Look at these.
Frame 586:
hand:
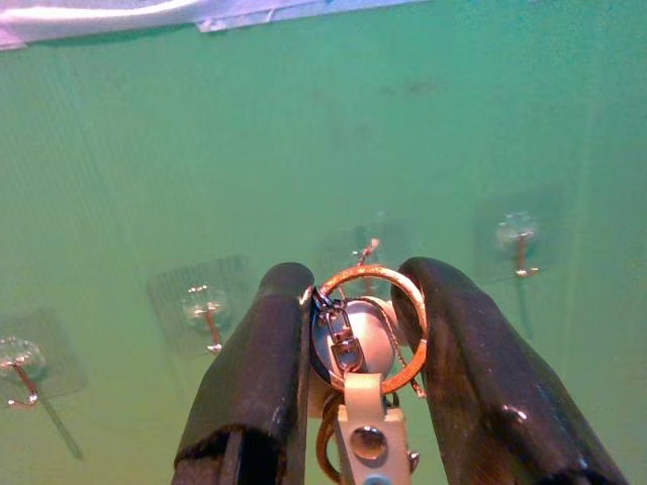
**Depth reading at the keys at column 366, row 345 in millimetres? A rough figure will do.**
88

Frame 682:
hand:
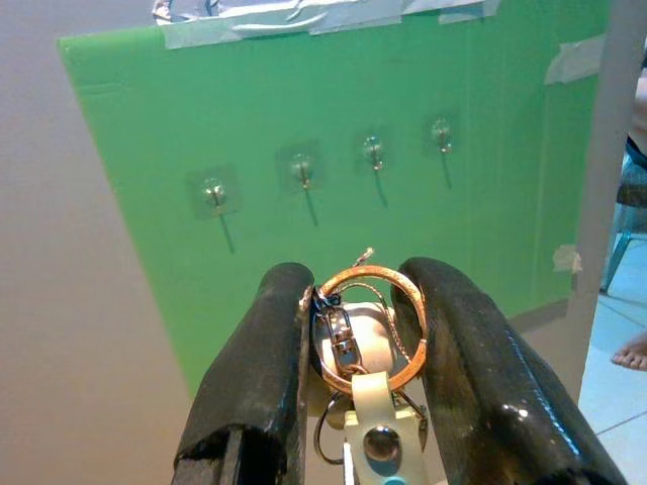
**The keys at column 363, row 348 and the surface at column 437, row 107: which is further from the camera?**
surface at column 437, row 107

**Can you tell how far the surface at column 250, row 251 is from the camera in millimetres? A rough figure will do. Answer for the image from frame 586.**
211

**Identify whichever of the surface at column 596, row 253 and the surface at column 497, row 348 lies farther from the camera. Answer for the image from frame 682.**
surface at column 596, row 253

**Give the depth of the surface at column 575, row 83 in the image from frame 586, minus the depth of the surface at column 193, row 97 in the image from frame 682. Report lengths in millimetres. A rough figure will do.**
-190

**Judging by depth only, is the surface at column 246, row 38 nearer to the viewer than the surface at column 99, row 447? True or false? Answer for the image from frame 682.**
true

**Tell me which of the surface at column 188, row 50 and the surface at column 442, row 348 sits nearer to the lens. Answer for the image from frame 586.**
surface at column 442, row 348

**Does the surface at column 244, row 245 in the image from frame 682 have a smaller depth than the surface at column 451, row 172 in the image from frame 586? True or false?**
false

